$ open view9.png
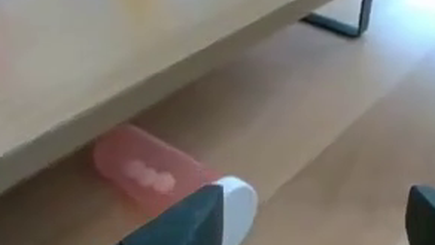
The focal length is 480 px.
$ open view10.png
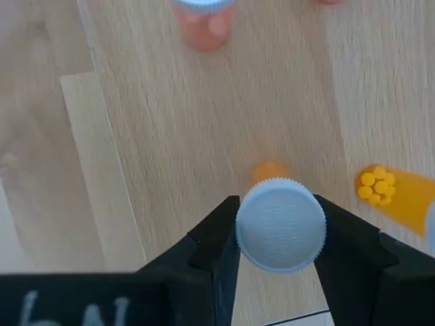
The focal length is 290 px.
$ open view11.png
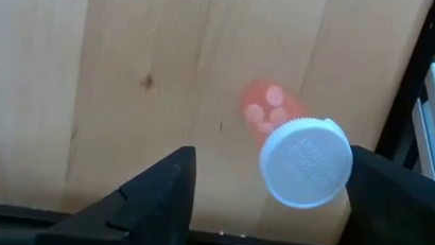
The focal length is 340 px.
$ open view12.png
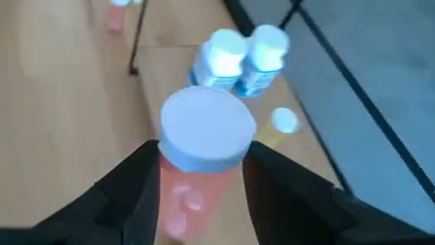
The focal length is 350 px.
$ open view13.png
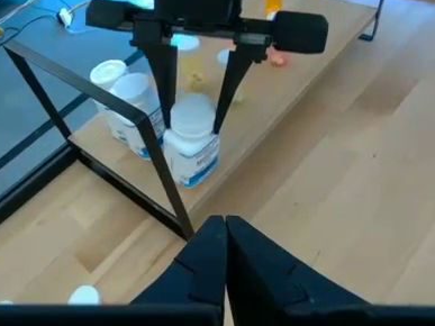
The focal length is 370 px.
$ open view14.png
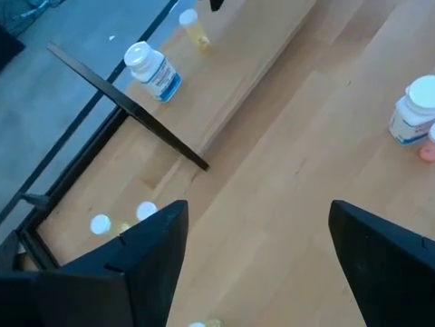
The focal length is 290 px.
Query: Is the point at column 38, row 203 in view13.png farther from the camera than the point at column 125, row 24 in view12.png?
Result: no
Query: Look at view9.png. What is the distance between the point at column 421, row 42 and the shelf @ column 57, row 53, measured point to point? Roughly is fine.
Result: approximately 233 mm
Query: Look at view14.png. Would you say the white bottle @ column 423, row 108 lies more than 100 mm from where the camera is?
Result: yes
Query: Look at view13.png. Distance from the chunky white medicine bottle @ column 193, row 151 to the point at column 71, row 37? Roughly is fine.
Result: approximately 1995 mm
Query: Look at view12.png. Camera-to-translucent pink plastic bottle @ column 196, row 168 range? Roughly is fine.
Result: approximately 95 mm
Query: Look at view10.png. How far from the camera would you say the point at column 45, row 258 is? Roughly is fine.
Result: approximately 181 mm
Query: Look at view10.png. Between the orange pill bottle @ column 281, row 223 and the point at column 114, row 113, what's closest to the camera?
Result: the orange pill bottle @ column 281, row 223
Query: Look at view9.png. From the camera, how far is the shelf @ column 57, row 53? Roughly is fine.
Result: approximately 198 mm
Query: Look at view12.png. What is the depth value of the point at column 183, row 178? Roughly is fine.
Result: approximately 100 mm
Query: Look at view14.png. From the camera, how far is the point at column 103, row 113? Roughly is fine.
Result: approximately 1789 mm
